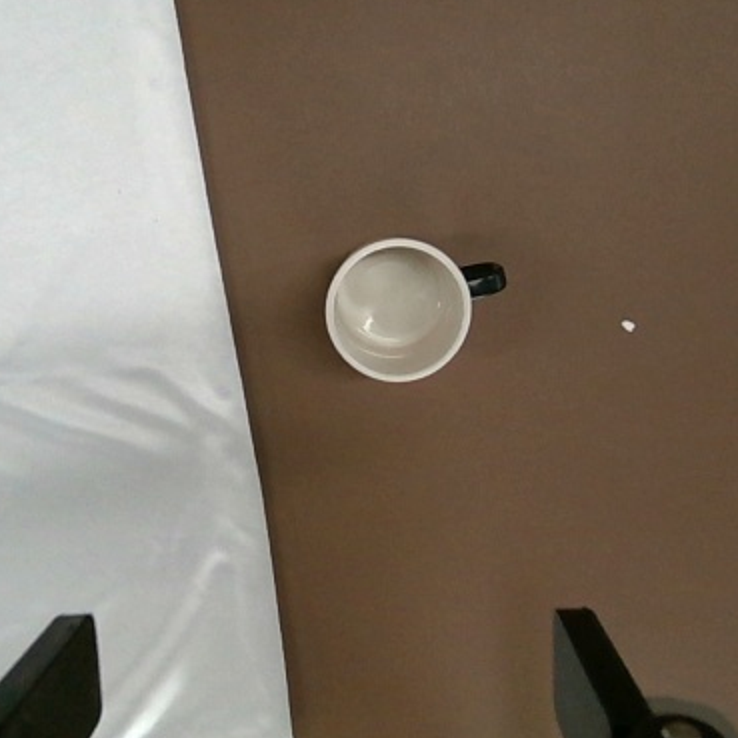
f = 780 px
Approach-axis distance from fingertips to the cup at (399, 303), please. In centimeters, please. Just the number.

42.7

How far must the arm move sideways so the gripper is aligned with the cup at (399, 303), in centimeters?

right 3.0

